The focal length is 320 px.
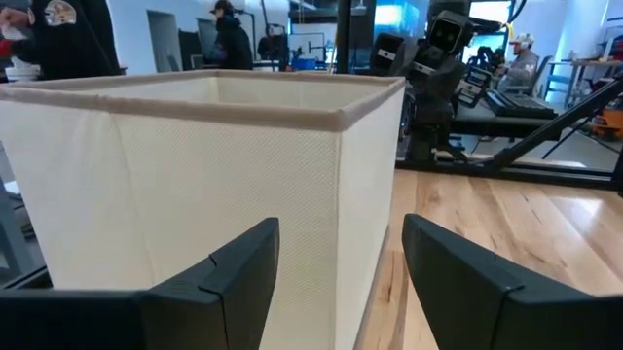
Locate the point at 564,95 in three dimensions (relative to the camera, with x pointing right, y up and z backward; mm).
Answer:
(2927, 977, -3650)

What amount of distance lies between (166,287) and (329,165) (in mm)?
101

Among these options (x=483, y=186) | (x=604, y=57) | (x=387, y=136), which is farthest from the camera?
(x=604, y=57)

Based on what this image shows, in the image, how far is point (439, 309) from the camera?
8.2 cm

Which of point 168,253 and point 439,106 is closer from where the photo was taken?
point 168,253

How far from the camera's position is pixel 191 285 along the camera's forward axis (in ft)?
0.20

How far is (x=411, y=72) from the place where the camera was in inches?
19.65

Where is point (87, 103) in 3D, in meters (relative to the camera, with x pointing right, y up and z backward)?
(-0.136, 0.045, -0.187)

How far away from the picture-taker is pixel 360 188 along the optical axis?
203 millimetres

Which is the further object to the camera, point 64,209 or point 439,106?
point 439,106

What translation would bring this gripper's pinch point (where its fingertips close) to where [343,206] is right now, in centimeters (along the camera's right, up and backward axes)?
(0.5, 0.5, -5.4)

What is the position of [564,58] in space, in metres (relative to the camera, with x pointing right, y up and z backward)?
(2.922, 1.407, -3.644)

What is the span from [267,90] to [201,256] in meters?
0.31

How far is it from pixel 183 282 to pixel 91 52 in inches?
70.21

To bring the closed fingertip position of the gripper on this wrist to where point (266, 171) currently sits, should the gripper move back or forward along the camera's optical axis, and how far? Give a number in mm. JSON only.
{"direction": "forward", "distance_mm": 52}

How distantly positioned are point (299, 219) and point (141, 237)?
117 mm

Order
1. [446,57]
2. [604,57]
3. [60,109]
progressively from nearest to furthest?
[60,109]
[446,57]
[604,57]

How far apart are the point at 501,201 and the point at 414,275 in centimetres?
52.2

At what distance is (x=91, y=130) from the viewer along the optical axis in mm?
192

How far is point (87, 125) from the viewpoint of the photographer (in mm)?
192

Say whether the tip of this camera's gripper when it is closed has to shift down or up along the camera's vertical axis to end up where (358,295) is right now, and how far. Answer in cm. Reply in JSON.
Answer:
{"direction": "down", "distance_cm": 7.3}

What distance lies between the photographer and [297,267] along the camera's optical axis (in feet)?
0.58

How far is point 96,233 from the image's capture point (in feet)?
0.73

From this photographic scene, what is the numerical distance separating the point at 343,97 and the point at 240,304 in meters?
0.37

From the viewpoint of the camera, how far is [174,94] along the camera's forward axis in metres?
0.39

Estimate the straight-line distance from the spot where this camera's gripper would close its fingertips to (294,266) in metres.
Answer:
0.08

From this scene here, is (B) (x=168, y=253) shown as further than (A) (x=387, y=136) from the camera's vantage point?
No
